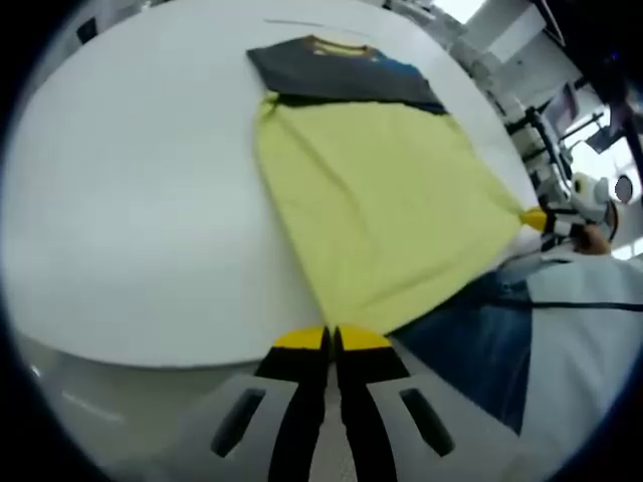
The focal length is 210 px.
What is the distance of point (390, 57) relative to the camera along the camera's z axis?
1.085 ft

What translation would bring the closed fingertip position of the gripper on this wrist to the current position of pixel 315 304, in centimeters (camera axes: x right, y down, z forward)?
(-0.8, 0.6, 4.2)

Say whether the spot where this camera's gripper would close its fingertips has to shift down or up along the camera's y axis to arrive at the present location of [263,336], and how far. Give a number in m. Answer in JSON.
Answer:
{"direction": "down", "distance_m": 0.029}

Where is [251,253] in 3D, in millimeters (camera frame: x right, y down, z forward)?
(-62, 14, 162)

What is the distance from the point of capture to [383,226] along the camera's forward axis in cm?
17.1

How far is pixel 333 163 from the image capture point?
0.184 metres

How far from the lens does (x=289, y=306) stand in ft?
0.526

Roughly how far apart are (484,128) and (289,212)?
0.542 metres

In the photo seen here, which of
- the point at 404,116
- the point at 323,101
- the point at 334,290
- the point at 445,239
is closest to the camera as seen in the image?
the point at 334,290

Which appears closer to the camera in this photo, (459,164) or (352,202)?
(352,202)

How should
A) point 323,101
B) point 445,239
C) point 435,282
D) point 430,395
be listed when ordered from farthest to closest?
point 323,101 → point 445,239 → point 435,282 → point 430,395

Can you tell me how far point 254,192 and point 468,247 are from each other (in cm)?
21.7

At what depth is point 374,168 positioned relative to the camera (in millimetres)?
197

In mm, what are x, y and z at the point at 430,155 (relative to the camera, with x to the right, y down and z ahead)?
(125, -99, 231)

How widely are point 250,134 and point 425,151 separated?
20.2 cm

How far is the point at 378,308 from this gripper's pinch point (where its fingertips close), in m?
0.041

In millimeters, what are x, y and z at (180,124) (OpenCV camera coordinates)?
(-161, -121, 166)

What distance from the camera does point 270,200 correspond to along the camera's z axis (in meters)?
0.176

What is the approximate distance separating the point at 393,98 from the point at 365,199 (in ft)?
0.676

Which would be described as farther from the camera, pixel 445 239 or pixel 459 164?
pixel 459 164

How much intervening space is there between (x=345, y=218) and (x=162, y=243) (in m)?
0.156

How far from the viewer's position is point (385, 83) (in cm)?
27.4

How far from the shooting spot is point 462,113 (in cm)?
35.5

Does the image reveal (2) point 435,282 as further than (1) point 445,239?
No

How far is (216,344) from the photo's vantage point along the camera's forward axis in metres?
0.134

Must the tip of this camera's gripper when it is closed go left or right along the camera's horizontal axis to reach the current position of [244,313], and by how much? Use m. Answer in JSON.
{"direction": "left", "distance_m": 0.063}

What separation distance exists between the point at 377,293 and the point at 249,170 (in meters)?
0.150
